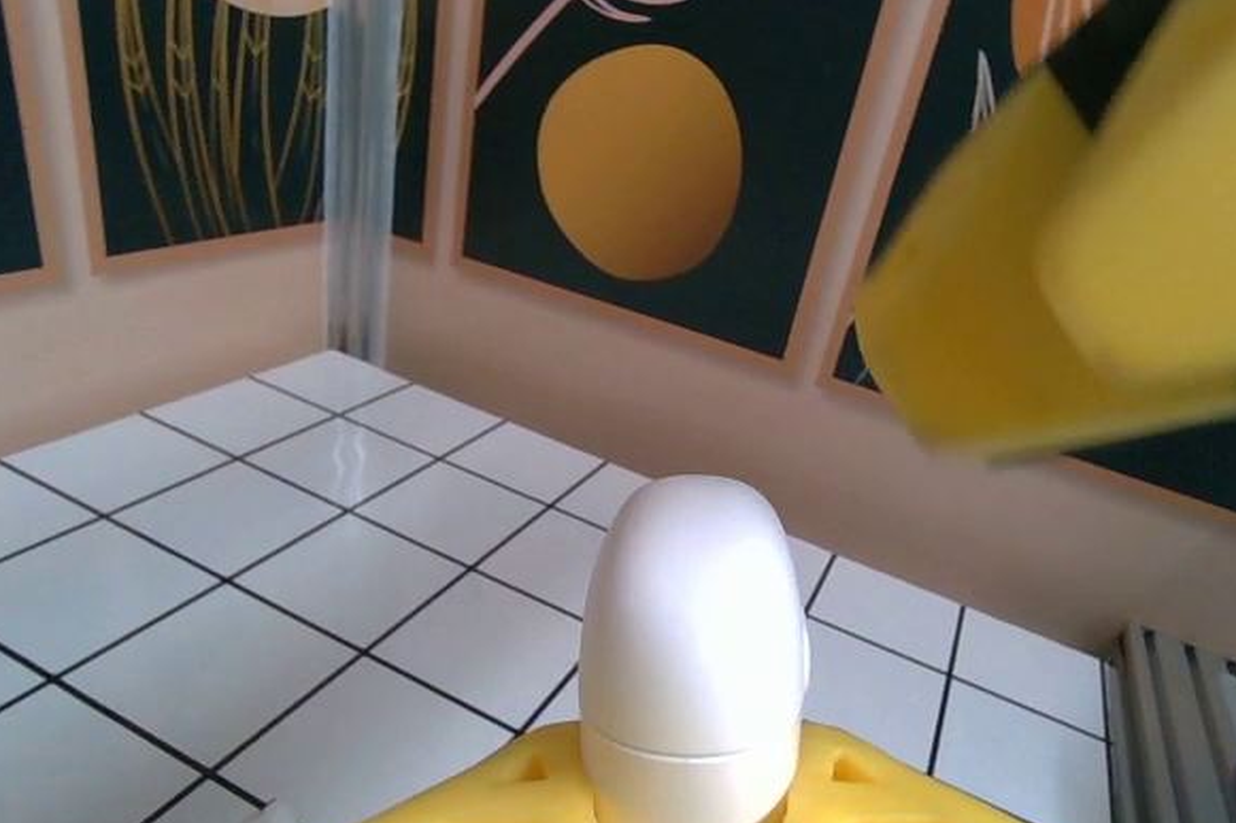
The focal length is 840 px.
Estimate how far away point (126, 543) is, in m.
0.492
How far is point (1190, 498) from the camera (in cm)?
59.8
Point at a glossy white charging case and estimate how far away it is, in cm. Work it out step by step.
Location: (694, 641)
Edge pixels: (581, 720), (800, 720)
Size in the image = 800 − 581 = 219 px
True size ≈ 1.9 cm
Distance from the camera = focal length × true size ÷ size in the image = 840 × 1.9 ÷ 219 = 7.3 cm
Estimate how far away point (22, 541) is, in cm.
47.6
